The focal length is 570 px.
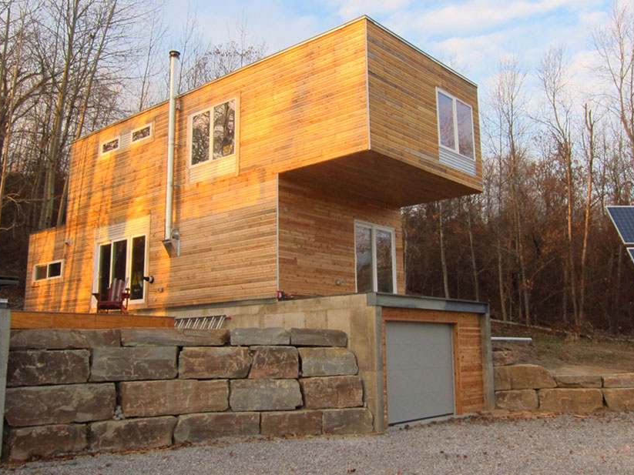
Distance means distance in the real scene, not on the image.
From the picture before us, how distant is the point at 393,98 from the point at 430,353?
14.1ft

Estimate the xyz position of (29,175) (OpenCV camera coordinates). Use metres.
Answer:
(-10.39, -2.26, 20.84)

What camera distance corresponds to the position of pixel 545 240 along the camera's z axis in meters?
21.5

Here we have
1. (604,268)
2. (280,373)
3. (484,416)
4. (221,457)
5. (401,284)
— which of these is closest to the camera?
(221,457)

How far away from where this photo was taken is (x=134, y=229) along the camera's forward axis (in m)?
12.1

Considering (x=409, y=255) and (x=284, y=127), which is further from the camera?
(x=409, y=255)

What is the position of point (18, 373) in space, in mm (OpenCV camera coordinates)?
(-3095, 1415, 5982)

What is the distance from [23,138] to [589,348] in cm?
1955

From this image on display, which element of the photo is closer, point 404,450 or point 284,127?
point 404,450

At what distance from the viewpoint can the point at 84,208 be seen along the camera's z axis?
44.0 ft

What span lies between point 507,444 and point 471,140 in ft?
20.4

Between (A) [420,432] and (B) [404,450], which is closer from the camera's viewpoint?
(B) [404,450]

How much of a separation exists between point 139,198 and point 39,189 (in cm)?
1129

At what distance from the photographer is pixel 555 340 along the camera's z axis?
17.0 m

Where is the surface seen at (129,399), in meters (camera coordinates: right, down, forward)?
(-2.13, 1.84, 6.53)

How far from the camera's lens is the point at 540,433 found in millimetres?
8027

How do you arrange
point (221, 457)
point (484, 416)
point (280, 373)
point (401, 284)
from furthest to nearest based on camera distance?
1. point (401, 284)
2. point (484, 416)
3. point (280, 373)
4. point (221, 457)

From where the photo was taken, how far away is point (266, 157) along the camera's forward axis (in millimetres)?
10264

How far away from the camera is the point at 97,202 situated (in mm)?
13159

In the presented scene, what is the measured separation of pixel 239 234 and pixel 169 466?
5221 millimetres

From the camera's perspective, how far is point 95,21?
62.3 feet

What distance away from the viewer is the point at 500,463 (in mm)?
6180

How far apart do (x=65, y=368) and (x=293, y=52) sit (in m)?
6.56
